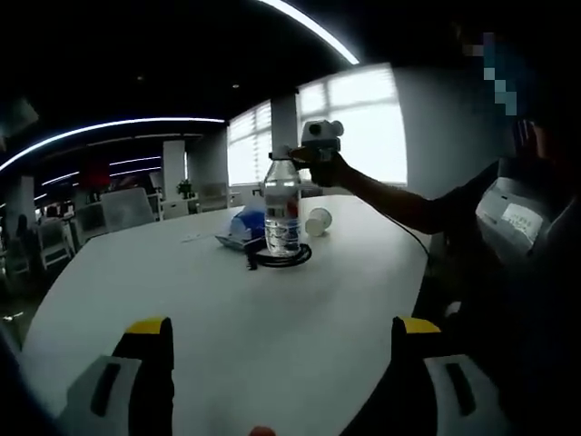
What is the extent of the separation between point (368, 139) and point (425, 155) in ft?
2.710

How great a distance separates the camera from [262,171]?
3.987m

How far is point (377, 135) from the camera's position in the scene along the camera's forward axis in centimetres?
208.5

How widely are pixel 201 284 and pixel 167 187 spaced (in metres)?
5.951

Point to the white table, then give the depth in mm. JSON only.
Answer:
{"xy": [228, 308], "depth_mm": 223}

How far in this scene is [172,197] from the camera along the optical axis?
5.068 metres

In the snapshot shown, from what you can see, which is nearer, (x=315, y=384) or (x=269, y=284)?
(x=315, y=384)

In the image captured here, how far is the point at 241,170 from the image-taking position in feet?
14.821

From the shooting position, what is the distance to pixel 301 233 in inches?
21.90

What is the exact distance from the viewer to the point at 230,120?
4.492 meters

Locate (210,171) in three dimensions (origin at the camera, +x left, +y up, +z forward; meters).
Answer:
(2.402, 1.759, 5.354)

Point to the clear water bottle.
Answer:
(282, 215)

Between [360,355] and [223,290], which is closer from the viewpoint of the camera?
[360,355]

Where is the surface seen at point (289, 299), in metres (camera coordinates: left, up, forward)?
(-0.001, -0.094, 0.244)

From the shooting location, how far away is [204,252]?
430 millimetres

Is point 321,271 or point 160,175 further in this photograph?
point 160,175

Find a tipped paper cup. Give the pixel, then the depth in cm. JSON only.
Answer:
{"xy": [318, 222], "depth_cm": 52.9}

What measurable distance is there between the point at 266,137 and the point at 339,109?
182.8 cm

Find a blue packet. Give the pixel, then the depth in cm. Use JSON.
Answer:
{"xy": [243, 228], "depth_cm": 46.7}

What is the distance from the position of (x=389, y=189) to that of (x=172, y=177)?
6.180m

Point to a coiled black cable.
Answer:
(288, 259)

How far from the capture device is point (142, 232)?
25.30 inches
